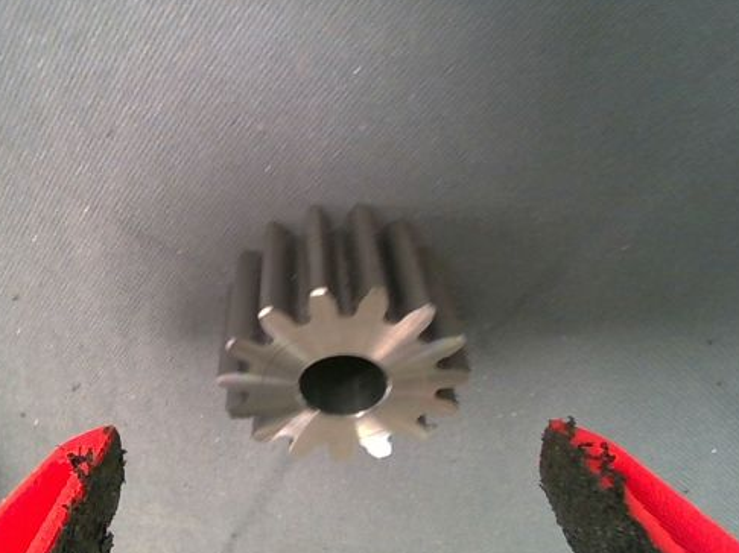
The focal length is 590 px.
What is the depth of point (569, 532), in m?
0.09
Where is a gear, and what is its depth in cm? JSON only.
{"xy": [350, 376], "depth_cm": 10.5}
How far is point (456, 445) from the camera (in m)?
0.15
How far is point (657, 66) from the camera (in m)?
0.09
